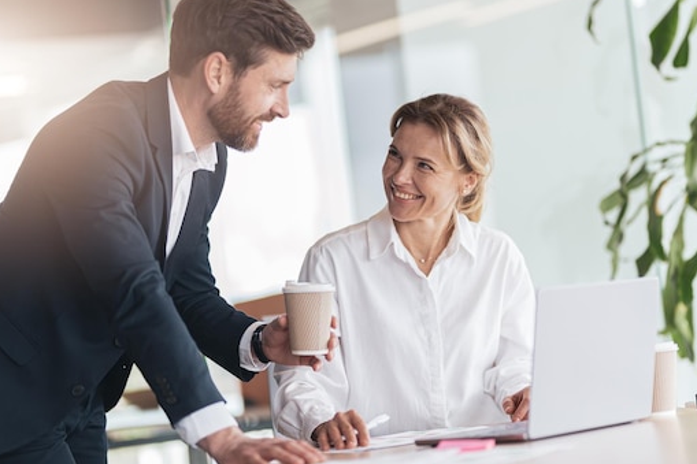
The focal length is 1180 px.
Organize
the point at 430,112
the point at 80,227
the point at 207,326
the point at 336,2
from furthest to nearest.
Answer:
the point at 336,2, the point at 430,112, the point at 207,326, the point at 80,227

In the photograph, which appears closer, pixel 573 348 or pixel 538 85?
pixel 573 348

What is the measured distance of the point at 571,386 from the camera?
1822 millimetres

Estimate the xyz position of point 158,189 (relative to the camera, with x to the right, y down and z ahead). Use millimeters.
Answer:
(-309, -69, 1910)

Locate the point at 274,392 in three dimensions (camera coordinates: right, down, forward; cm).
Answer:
(-15, 32, 233)

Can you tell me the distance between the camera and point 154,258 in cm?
181

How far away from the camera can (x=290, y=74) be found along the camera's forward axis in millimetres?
2012

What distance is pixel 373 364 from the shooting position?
2484 mm

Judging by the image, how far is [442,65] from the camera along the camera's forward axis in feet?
13.1

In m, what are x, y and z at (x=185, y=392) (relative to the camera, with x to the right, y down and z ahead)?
(-0.24, 0.23, 1.70)

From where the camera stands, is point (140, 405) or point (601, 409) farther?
point (140, 405)

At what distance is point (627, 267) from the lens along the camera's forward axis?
4.15 m

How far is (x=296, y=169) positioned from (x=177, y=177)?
11.7 feet

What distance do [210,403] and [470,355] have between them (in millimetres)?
880

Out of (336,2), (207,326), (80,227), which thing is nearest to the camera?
(80,227)

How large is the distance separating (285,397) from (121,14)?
8.29ft

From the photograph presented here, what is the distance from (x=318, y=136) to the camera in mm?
6419

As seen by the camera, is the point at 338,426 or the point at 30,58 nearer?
the point at 338,426

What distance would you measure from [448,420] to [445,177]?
1.72ft

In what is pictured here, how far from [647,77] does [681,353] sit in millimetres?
1091

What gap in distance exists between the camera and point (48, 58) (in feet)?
13.8

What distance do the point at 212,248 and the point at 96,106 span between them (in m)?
2.37

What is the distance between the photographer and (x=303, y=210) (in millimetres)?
5742
